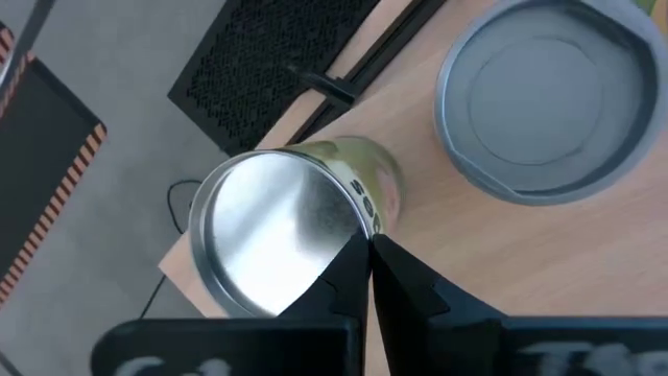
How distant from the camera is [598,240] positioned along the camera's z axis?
0.183 metres

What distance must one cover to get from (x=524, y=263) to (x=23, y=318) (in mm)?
2286

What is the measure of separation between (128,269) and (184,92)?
1.106m

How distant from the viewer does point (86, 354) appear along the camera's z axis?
159.0cm

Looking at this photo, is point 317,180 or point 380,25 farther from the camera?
point 380,25

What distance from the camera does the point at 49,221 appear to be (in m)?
1.511

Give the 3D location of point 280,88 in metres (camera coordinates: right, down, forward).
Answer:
(-0.104, -0.188, 0.613)

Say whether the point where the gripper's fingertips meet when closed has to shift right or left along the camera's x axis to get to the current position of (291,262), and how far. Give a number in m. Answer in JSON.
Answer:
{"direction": "left", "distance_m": 0.028}

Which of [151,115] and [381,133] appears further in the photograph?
[151,115]

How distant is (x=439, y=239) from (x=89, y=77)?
161.3cm

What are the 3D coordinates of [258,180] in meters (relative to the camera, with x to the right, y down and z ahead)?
(-0.028, -0.004, 0.120)

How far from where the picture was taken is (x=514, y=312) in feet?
0.655

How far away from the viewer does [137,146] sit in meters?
1.326

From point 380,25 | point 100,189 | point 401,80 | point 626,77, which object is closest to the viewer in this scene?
point 626,77

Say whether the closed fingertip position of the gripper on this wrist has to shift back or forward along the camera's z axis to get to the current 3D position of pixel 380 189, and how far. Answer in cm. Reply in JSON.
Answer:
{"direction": "forward", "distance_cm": 2.9}

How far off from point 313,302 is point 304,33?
601 millimetres

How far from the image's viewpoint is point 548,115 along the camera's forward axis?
0.346ft

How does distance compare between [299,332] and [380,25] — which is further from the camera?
[380,25]

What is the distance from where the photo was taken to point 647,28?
94 mm

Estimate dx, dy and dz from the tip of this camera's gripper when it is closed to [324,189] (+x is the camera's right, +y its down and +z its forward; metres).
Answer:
(-0.015, -0.020, 0.013)

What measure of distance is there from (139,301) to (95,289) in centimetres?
24.1

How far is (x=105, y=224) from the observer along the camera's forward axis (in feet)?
4.683

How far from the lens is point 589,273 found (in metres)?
0.186

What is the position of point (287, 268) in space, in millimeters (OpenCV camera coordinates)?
(-19, 29, 130)

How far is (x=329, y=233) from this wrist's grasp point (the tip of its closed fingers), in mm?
22

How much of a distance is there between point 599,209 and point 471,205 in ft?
0.215

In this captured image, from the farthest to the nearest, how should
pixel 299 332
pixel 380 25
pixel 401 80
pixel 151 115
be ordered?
pixel 151 115 → pixel 380 25 → pixel 401 80 → pixel 299 332
